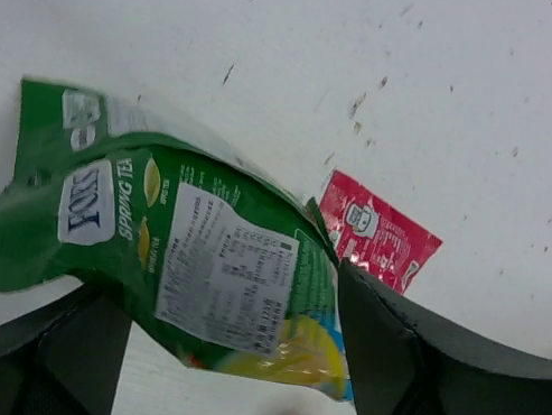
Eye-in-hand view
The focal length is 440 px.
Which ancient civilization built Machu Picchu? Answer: The Inca
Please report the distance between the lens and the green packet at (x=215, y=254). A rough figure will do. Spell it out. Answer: One hundred twenty-three millimetres
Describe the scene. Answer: Two black gripper fingers are around a crinkled green packet with a white printed label. Part of a red packet shows beside it. The white surface behind them has scattered dark specks and marks.
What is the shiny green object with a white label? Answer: It is a green packet with "Spring Tea" printed on it.
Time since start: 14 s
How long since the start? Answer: 14 s
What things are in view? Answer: Green packet, red packet, black gripper fingers, white surface
